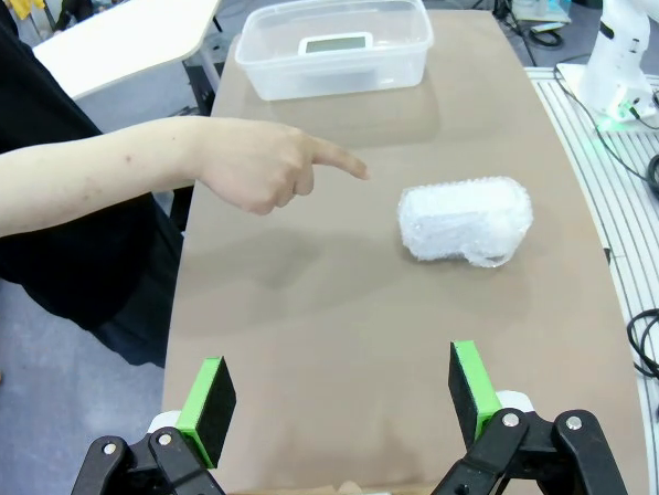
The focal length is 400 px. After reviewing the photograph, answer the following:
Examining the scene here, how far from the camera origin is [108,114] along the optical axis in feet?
7.64

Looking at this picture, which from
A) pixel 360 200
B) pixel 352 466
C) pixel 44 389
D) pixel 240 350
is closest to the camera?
pixel 352 466

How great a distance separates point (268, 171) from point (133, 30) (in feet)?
3.40

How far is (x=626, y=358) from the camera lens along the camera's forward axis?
0.39 meters

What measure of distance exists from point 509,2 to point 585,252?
2283mm

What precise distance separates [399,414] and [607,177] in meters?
0.64

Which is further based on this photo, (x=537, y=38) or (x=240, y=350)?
(x=537, y=38)

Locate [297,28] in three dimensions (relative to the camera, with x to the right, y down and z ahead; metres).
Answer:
(-0.065, -0.434, 0.713)

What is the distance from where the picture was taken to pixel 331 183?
0.58 meters

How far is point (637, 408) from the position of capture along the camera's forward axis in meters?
0.36

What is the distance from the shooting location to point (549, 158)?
54.8 centimetres

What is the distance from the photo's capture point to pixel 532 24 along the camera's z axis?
6.752 ft

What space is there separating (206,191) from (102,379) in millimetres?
1378

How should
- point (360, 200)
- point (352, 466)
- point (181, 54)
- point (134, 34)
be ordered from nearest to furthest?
point (352, 466)
point (360, 200)
point (181, 54)
point (134, 34)

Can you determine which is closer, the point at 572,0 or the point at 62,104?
the point at 62,104

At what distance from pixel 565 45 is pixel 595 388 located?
2.42 m

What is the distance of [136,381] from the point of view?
1.48 metres

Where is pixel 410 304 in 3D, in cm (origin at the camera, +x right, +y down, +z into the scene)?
(9.7, 6.9, 47.6)

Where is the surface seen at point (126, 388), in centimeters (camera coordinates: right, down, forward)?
(-85.8, 59.2, 147.3)

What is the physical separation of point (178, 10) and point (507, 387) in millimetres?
1227

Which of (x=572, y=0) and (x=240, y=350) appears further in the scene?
(x=572, y=0)

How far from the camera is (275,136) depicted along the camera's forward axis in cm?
33.9

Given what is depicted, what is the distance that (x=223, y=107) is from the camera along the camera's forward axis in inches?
27.72
